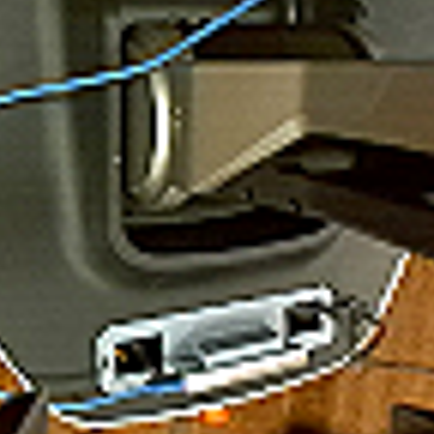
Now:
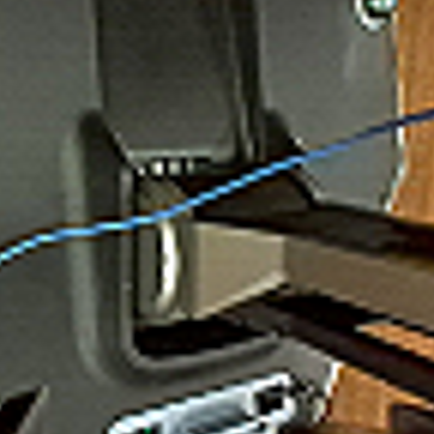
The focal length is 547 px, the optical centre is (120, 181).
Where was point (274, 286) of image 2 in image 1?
[293, 140]
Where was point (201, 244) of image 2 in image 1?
[197, 90]
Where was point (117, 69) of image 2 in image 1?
out of view
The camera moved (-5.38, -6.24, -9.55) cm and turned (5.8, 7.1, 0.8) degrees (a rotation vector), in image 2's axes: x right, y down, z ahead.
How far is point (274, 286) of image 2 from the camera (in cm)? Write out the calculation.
Match in image 1: (293, 140)
Lens distortion: small
With the camera's turn undone = (293, 140) rotated by (-5.8, -7.1, -0.8) degrees = (220, 194)
Parallax in y = 194 - 286 = -92 px
Pixels from centre = 194 - 181 = 13 px
Depth = (focal length * move down - pixels from centre * move ahead) / parallax = (547 * (-6.24) - 13 * (-9.55)) / (-92) = (-3413.28 - (-124.15)) / (-92) = -3289.13 / (-92) = 35.8 cm
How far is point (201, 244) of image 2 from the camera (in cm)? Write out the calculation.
Match in image 1: (197, 90)
Lens distortion: small
With the camera's turn undone = (197, 90) rotated by (-5.8, -7.1, -0.8) degrees = (127, 146)
Parallax in y = 146 - 244 = -98 px
Pixels from centre = 146 - 181 = -35 px
Depth = (focal length * move down - pixels from centre * move ahead) / parallax = (547 * (-6.24) - (-35) * (-9.55)) / (-98) = (-3413.28 - 334.25) / (-98) = -3747.53 / (-98) = 38.2 cm
